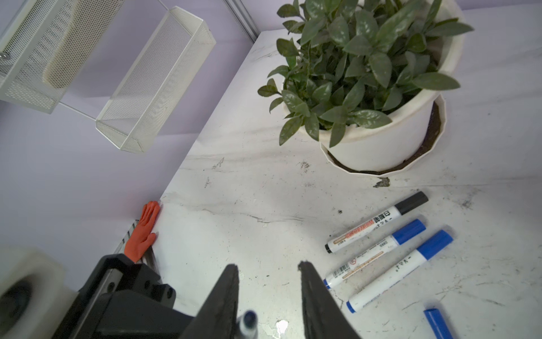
How far left or right should I steer the arm to line up with the loose blue cap near (438, 323), in metres? 0.168 m right
Tool frame: the loose blue cap near (438, 323)'s up/down offset from the tool axis, in metres? 0.125 m down
In gripper-forward terms, how far away is the loose blue cap near (438, 323) from the tips, in metres? 0.037 m
